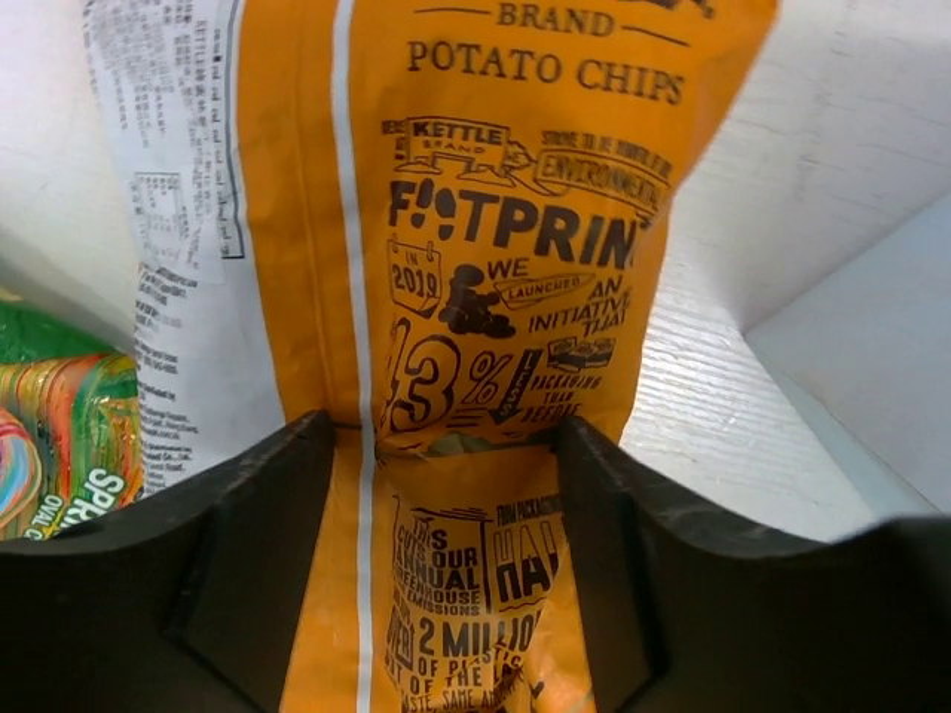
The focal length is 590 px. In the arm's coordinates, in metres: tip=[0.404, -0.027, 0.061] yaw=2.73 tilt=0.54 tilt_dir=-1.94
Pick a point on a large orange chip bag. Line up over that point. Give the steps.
Large orange chip bag: at (491, 223)
Where the gripper would land: (443, 427)
Error right in the image ≈ 0.012 m
Error up in the image ≈ 0.053 m
Image right, in the arm's axes = (cos(yaw), sin(yaw)) = (cos(2.73), sin(2.73)) = (-0.916, 0.400)
Image up, in the arm's axes = (-sin(yaw), cos(yaw)) = (-0.400, -0.916)
Move = error right × image right + error up × image up = 0.012 × (-0.916, 0.400) + 0.053 × (-0.400, -0.916) = (-0.032, -0.044) m
New position = tip + move = (0.404, -0.027) + (-0.032, -0.044) = (0.372, -0.071) m
Length of the move = √((-0.032)² + (-0.044)²) = 0.054 m
Lined up before moving (within 0.02 m)? 0.054 ≥ 0.02, so no
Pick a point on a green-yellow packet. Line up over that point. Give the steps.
Green-yellow packet: at (60, 431)
Where the gripper would land: (443, 427)
Error right in the image ≈ -0.119 m
Error up in the image ≈ -0.013 m
Image right, in the arm's axes = (cos(yaw), sin(yaw)) = (cos(2.73), sin(2.73)) = (-0.916, 0.400)
Image up, in the arm's axes = (-sin(yaw), cos(yaw)) = (-0.400, -0.916)
Move = error right × image right + error up × image up = -0.119 × (-0.916, 0.400) + (-0.013) × (-0.400, -0.916) = (0.114, -0.036) m
New position = tip + move = (0.404, -0.027) + (0.114, -0.036) = (0.518, -0.063) m
Length of the move = √(0.114² + (-0.036)²) = 0.120 m
Lined up before moving (within 0.02 m)? 0.120 ≥ 0.02, so no
